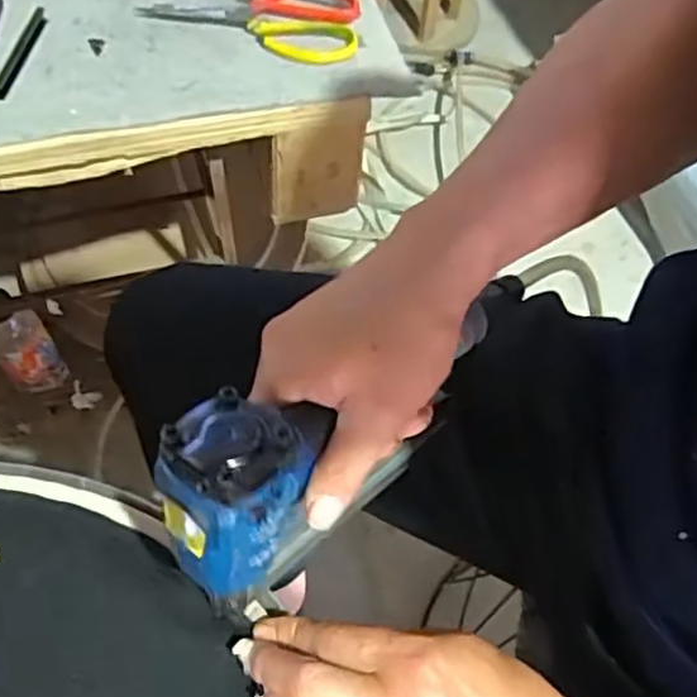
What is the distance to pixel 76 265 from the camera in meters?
1.080

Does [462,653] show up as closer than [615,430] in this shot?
Yes

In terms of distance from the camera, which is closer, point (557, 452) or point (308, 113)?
point (557, 452)

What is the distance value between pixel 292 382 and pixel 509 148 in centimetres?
15.0

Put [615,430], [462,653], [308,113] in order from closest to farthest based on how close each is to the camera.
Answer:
[462,653] → [615,430] → [308,113]

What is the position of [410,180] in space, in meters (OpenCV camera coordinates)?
(0.103, -0.270, 1.329)

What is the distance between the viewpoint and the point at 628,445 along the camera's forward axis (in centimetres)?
42.0

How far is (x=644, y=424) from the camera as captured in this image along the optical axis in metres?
0.417

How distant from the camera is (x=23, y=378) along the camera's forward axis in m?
1.020

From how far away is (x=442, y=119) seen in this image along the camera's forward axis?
4.573 ft

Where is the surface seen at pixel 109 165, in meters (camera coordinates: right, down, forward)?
(-0.206, -0.153, 0.691)

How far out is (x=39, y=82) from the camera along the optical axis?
2.324 feet

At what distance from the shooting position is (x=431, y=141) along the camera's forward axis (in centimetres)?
138.0

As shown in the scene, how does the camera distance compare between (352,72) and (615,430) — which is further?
(352,72)

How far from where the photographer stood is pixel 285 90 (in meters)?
0.712

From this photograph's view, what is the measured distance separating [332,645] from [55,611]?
0.520 feet

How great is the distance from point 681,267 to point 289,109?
1.228 feet

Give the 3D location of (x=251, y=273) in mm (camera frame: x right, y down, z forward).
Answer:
(-73, -52, 587)

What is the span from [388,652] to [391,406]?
119mm

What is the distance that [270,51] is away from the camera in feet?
2.428

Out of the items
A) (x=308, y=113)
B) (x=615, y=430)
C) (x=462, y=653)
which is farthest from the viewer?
(x=308, y=113)

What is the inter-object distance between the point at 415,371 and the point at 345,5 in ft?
1.779

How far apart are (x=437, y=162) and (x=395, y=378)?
108.9 centimetres
